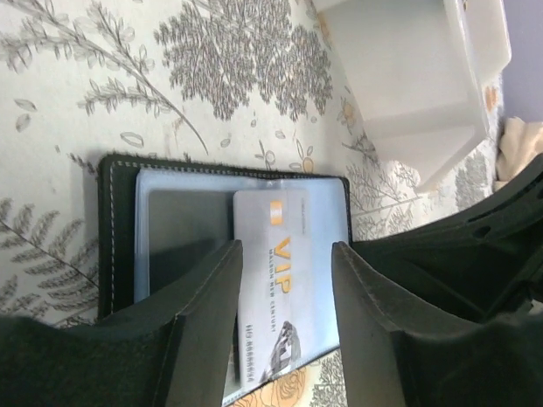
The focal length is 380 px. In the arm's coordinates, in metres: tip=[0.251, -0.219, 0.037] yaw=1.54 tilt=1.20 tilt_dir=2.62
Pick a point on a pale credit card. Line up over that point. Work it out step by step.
Pale credit card: at (271, 210)
Going straight down, the gripper lands at: (250, 247)
Offset right in the image ≈ 0.013 m
Offset up in the image ≈ 0.016 m
Image right, in the arm's axes = (cos(yaw), sin(yaw)) = (cos(1.54), sin(1.54)) = (0.031, 1.000)
Image up, in the arm's axes = (-sin(yaw), cos(yaw)) = (-1.000, 0.031)
Move = offset right * image right + offset up * image up = 0.013 * (0.031, 1.000) + 0.016 * (-1.000, 0.031) = (-0.016, 0.013) m
Goal = tip + move = (0.251, -0.219) + (-0.016, 0.013) = (0.235, -0.206) m
Distance to move = sqrt((-0.016)^2 + 0.013^2) = 0.021 m
Lined up before moving (within 0.02 m)? 0.021 >= 0.02, so no
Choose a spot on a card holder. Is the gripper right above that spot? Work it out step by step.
Card holder: at (120, 166)
Going straight down, the gripper lands at: (250, 247)
Offset right in the image ≈ -0.057 m
Offset up in the image ≈ 0.027 m
Image right, in the arm's axes = (cos(yaw), sin(yaw)) = (cos(1.54), sin(1.54)) = (0.031, 1.000)
Image up, in the arm's axes = (-sin(yaw), cos(yaw)) = (-1.000, 0.031)
Move = offset right * image right + offset up * image up = -0.057 * (0.031, 1.000) + 0.027 * (-1.000, 0.031) = (-0.029, -0.056) m
Goal = tip + move = (0.251, -0.219) + (-0.029, -0.056) = (0.222, -0.275) m
Distance to move = sqrt((-0.029)^2 + (-0.056)^2) = 0.063 m
Lined up (within 0.02 m)? 0.063 >= 0.02, so no
